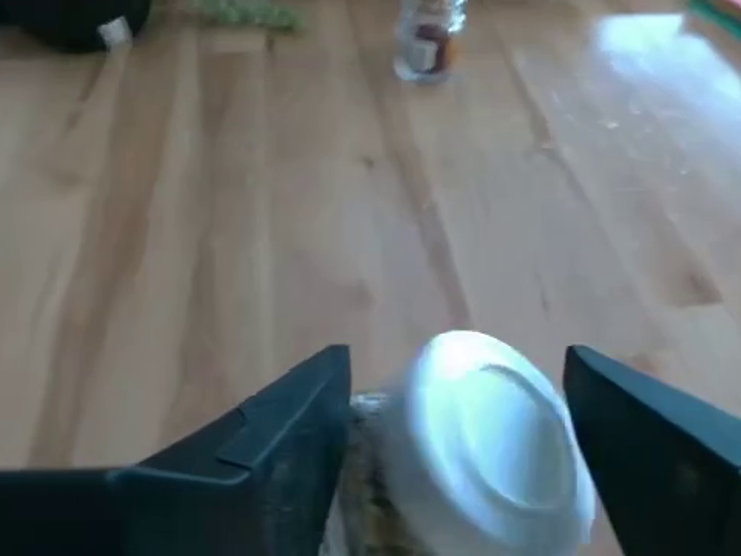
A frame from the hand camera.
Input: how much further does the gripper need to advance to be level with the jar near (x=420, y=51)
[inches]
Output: 10.3 in.
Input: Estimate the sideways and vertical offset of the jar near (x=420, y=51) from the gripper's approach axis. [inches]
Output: 0.3 in left; 3.2 in up.
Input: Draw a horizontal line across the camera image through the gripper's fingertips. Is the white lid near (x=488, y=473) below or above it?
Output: Below.
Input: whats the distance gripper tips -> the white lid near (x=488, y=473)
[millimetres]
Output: 26 mm.
